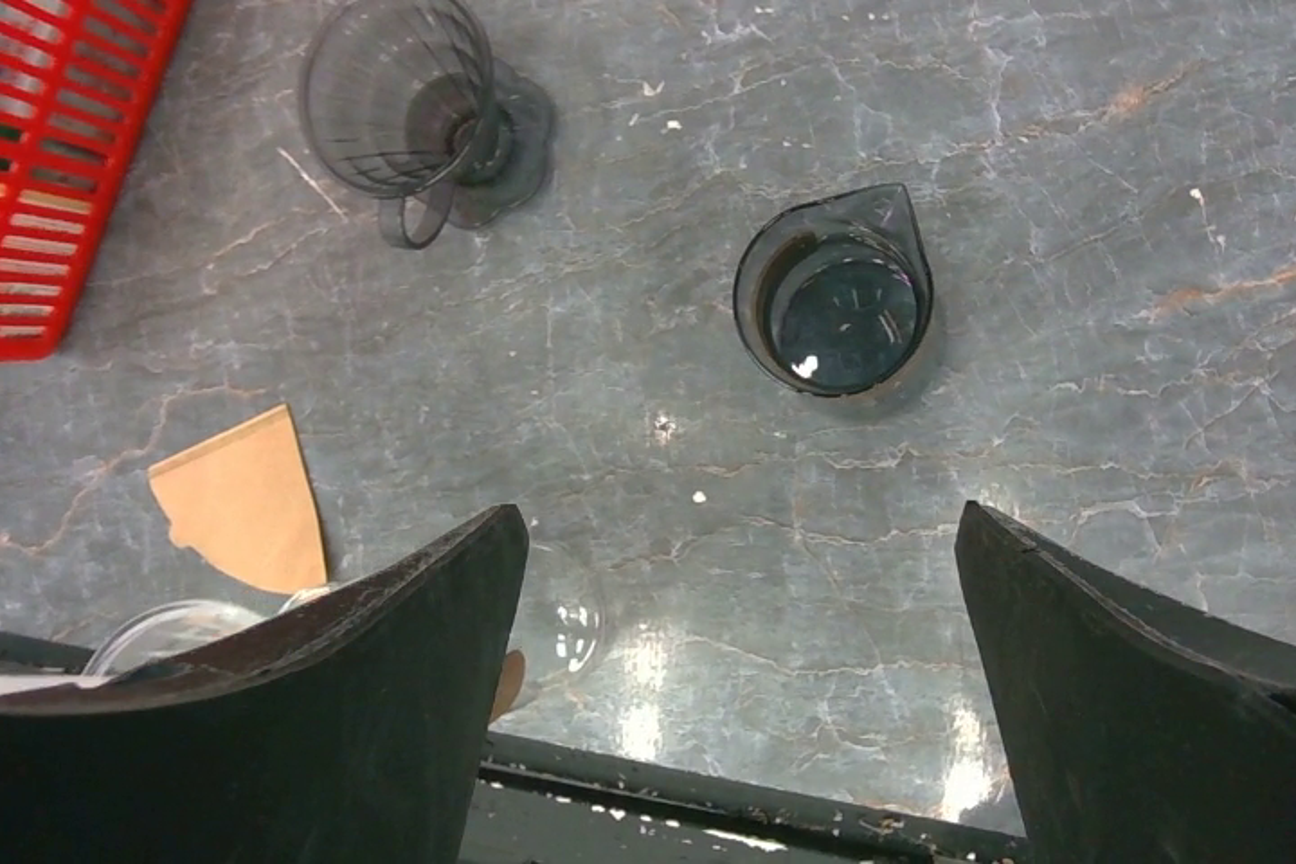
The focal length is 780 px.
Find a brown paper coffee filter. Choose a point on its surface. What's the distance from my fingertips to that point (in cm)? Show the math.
Where the fingertips would meet: pixel (738, 525), depth ≈ 14.9 cm
Brown paper coffee filter: pixel (229, 486), depth ≈ 48.5 cm
Ahead = object depth - fingertip depth = 48.5 - 14.9 = 33.6 cm
Right of the fingertips ≈ -32.5 cm
Down from the fingertips ≈ 1.6 cm
Distance = √(ahead² + right² + down²) = √(33.6² + (-32.5)² + 1.6²) = 46.8 cm
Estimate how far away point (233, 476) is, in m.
0.484
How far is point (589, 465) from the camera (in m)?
0.434
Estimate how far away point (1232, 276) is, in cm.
36.7
